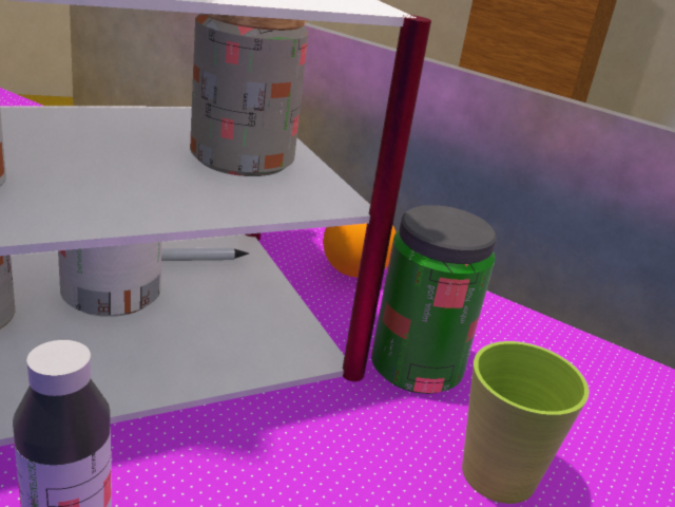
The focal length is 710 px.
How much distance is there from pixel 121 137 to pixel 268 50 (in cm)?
16.1

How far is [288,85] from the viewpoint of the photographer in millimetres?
535

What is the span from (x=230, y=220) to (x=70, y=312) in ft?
0.70

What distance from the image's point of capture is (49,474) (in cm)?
38.2

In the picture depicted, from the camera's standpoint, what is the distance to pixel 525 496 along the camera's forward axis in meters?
0.49

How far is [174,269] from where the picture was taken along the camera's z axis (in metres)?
0.70

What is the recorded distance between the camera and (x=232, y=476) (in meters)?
0.49

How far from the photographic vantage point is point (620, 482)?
0.53 meters

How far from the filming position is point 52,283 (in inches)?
25.69

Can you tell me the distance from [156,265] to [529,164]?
569mm

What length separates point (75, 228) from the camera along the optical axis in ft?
1.48

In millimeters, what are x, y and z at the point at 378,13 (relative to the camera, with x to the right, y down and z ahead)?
(26, -155, 459)

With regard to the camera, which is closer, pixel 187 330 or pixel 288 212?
pixel 288 212

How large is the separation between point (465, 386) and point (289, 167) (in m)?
0.24

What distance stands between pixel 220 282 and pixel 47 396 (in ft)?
1.07

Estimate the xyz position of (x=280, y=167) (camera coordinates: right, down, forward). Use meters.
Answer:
(-0.045, -0.068, 0.566)

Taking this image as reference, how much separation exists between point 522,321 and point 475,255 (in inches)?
8.36

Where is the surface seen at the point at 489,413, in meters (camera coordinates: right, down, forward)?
(0.100, 0.104, 0.462)

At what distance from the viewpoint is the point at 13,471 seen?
468 millimetres
